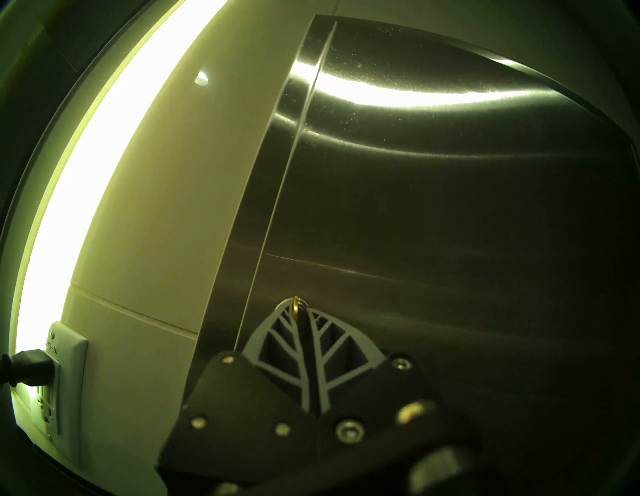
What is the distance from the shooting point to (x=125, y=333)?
0.141 m

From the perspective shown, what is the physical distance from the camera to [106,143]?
18.0 cm

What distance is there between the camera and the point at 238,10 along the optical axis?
0.226 meters

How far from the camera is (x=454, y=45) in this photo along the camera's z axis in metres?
0.193

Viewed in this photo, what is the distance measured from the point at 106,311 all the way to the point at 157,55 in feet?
0.801

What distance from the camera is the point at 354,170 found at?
0.160 m

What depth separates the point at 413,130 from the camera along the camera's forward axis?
0.166 m

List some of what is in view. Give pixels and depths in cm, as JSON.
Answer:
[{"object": "tiny brass key", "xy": [295, 307], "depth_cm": 12.9}]

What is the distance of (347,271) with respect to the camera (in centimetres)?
14.3

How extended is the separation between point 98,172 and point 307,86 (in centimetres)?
18.7

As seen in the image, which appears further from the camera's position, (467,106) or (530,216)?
(467,106)

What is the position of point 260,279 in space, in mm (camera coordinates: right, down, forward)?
(-33, 20, 143)

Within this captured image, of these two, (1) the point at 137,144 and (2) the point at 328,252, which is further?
(1) the point at 137,144

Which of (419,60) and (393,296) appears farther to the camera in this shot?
(419,60)

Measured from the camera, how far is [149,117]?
7.44 inches

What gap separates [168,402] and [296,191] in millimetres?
153

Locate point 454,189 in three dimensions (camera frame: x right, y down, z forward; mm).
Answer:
(92, -38, 154)

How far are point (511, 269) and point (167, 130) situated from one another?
0.271m
